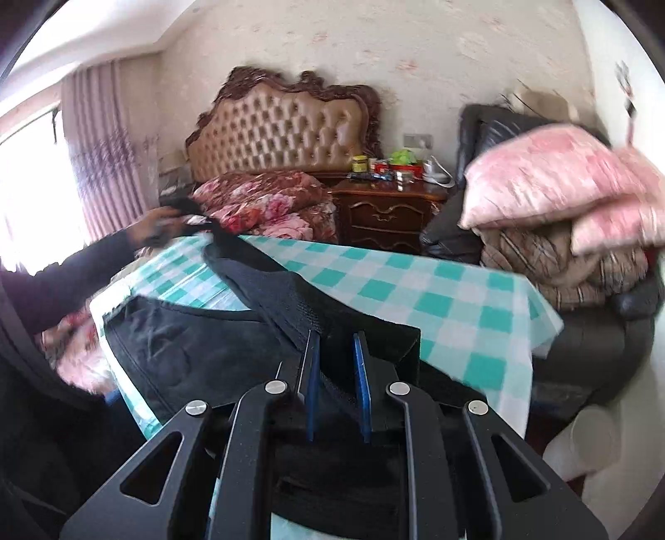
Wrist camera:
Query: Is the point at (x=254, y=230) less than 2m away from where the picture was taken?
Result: Yes
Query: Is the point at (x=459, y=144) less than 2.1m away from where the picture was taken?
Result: Yes
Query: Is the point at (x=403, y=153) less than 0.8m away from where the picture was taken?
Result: No
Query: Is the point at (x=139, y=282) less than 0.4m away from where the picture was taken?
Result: No
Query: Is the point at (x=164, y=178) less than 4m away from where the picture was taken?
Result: Yes
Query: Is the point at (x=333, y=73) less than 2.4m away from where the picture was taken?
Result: Yes
